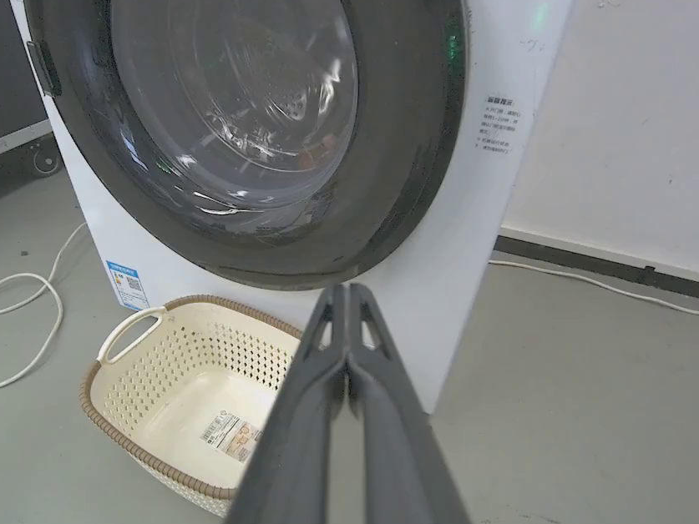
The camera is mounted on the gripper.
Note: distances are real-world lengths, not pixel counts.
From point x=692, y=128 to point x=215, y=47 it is 85.1 cm.
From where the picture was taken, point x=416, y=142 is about 35.6 cm away.
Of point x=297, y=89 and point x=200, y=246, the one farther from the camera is point x=200, y=246.
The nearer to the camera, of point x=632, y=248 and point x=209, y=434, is point x=209, y=434.
